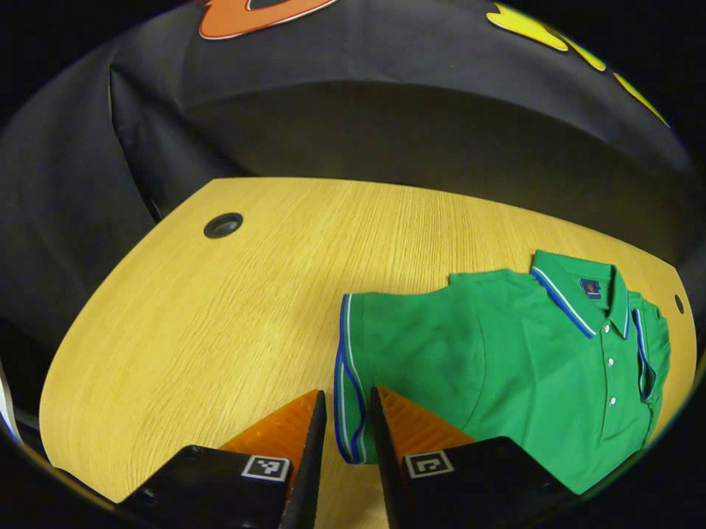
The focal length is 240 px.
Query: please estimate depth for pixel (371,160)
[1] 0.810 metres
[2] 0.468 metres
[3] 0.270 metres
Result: [3]
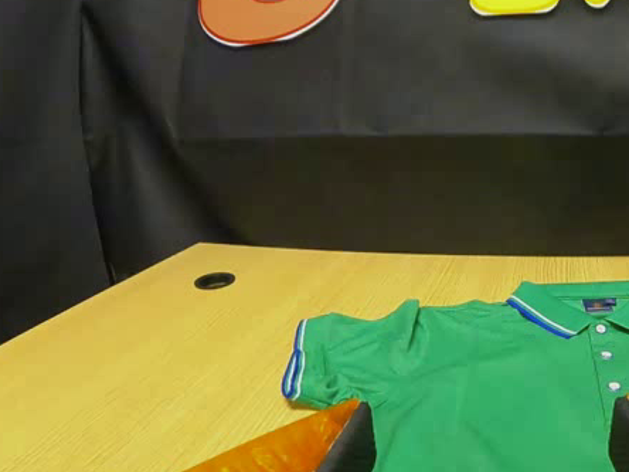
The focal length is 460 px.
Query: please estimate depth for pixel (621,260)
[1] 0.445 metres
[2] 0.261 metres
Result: [1]
